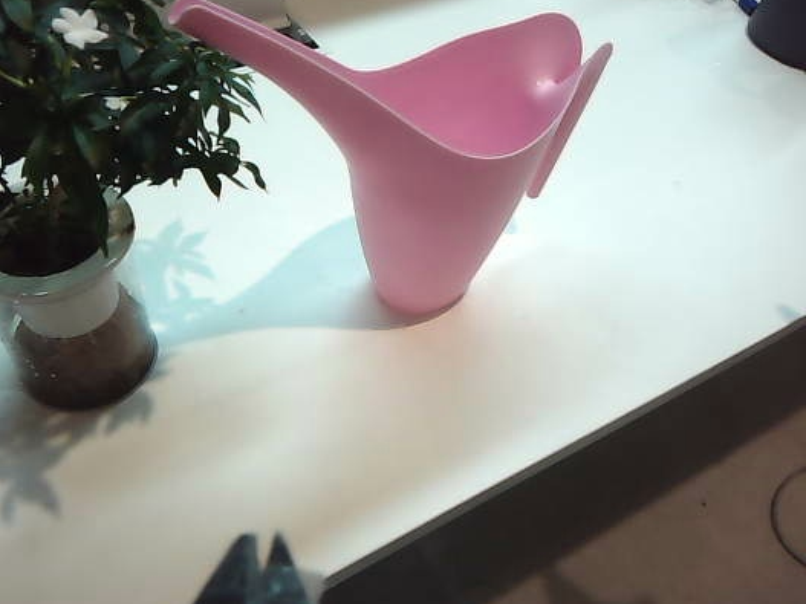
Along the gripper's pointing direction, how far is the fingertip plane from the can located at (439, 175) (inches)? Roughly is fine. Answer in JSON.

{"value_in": 14}

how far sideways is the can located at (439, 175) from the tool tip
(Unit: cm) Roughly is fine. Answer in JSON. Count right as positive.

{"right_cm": 8}

